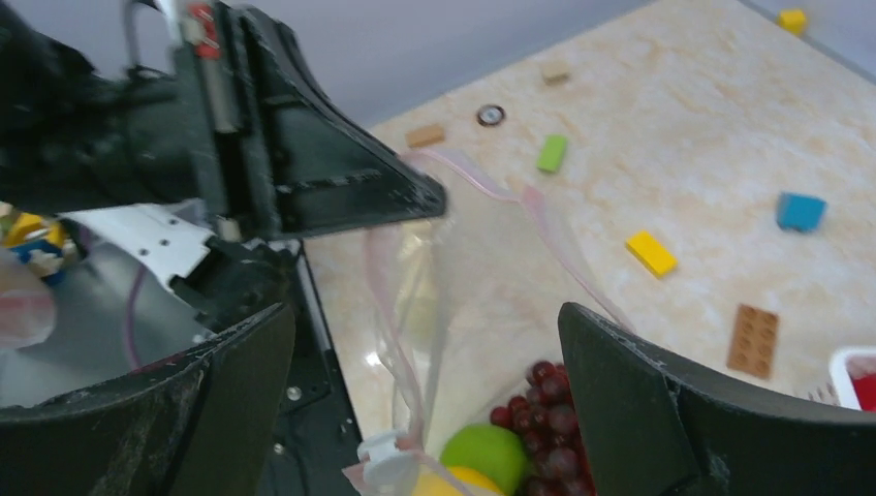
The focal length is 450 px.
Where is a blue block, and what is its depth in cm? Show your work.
Position in the image: (801, 209)
Edges: (797, 231), (803, 195)
Size in the image = sqrt((803 - 797)^2 + (231 - 195)^2) = 36 px
True size: about 3.6 cm
Depth = focal length * true size / size in the image = 450 * 3.6 / 36 = 45.0 cm
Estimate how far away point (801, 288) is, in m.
0.426
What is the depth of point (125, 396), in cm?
7.3
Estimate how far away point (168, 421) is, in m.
0.076
